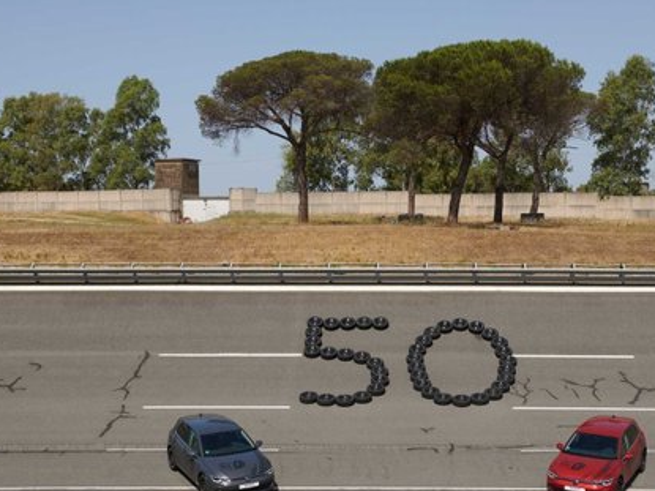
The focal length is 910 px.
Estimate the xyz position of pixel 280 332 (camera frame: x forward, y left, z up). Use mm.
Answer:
(30359, 1569, -2898)

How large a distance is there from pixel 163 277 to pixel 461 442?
16.2 metres

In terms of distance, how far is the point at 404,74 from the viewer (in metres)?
61.8

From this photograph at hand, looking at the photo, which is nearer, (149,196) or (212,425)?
(212,425)

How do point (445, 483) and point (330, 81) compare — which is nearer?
point (445, 483)

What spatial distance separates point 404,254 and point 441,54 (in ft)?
61.5

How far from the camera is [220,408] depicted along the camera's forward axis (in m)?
25.2

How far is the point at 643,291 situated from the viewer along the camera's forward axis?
32.6 metres

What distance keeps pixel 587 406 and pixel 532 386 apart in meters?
2.04

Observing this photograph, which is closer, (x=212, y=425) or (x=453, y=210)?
(x=212, y=425)

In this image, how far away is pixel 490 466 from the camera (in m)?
20.7

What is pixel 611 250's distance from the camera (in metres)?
48.6

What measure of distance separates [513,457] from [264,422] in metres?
6.74

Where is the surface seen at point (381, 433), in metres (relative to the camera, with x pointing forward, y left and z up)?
(23.14, -1.38, -4.83)

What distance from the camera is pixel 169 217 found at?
3158 inches

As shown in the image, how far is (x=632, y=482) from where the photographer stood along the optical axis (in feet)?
63.9

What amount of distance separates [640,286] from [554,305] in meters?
3.92

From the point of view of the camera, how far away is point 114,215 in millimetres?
79171

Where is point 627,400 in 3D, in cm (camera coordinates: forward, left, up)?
(2476, -841, -433)

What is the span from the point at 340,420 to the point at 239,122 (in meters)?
42.9

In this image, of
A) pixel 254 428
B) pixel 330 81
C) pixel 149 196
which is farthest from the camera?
pixel 149 196

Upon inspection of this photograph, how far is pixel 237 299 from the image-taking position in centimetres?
3311

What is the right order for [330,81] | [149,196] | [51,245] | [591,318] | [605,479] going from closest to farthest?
[605,479] → [591,318] → [51,245] → [330,81] → [149,196]
